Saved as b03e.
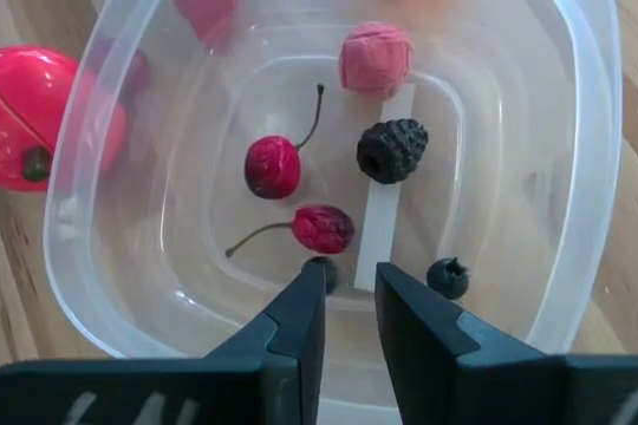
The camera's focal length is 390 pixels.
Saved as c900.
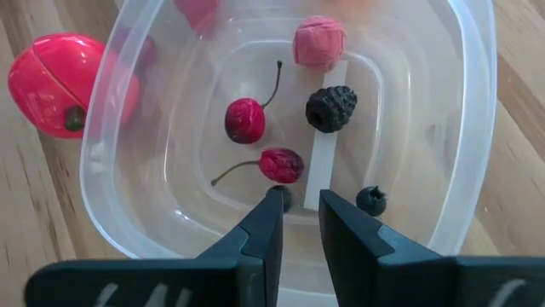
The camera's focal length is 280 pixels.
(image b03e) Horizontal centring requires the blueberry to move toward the left.
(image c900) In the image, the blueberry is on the right.
